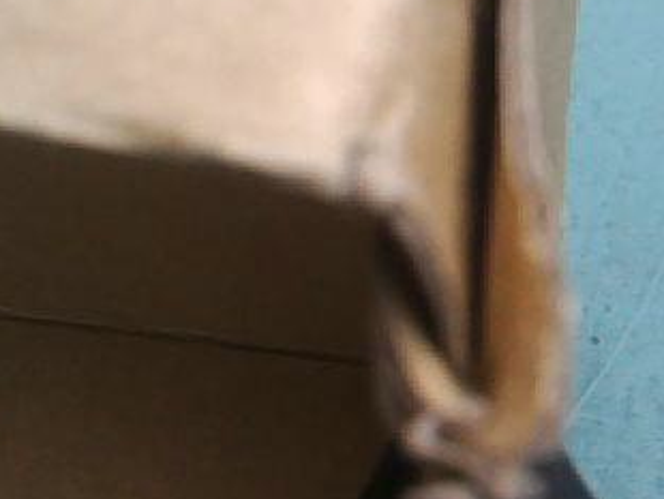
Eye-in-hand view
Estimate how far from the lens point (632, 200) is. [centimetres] I'd estimate 27.9 cm.
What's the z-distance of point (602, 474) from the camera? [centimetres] Close to 24.6 cm.
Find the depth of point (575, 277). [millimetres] Roughly 270 mm.
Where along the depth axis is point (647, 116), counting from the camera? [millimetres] I'd say 290 mm.
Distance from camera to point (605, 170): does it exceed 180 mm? Yes
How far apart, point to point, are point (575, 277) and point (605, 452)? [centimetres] Around 4.7 cm.
